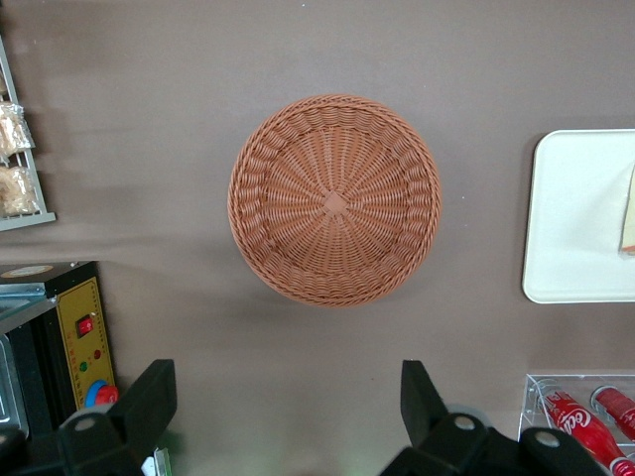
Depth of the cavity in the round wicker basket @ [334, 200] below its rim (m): 0.05
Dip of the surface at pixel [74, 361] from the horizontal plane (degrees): 87
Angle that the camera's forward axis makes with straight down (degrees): 11
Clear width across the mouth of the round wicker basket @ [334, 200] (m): 0.27
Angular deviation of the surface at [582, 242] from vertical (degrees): 89
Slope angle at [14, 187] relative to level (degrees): 25
